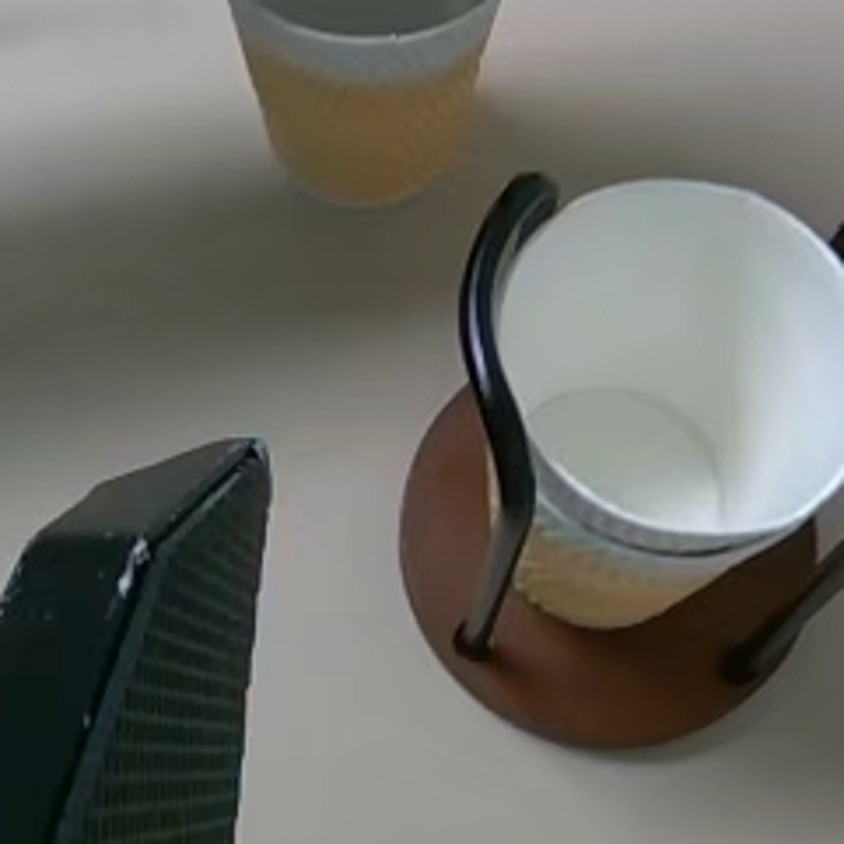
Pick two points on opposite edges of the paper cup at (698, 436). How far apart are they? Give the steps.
Real size ≈ 7.8 cm
Edge pixels: (677, 183), (710, 578)
Size in the image = √((710 - 677)² + (578 - 183)²) = 396 px
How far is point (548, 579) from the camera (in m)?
0.302
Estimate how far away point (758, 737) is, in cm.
32.8
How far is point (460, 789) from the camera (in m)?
0.319
